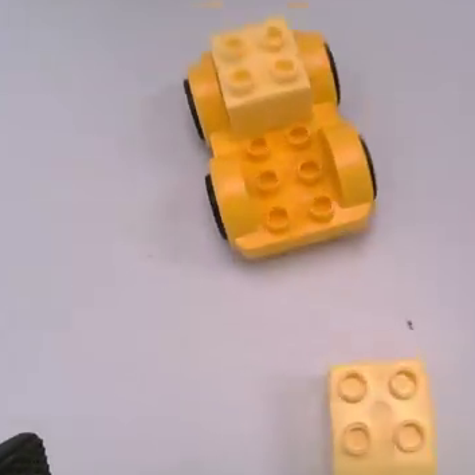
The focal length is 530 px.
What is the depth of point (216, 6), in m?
0.258
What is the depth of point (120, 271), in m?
0.209
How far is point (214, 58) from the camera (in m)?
0.196
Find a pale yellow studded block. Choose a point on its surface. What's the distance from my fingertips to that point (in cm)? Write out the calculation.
Where the fingertips would meet: pixel (301, 460), depth ≈ 9.5 cm
Pale yellow studded block: pixel (384, 436), depth ≈ 15.9 cm
Forward = object depth − fingertip depth = 15.9 − 9.5 = 6.4 cm
Right of the fingertips ≈ 2.6 cm
Down from the fingertips ≈ 1.6 cm
Total distance = √(forward² + right² + down²) = √(6.4² + 2.6² + 1.6²) = 7.1 cm
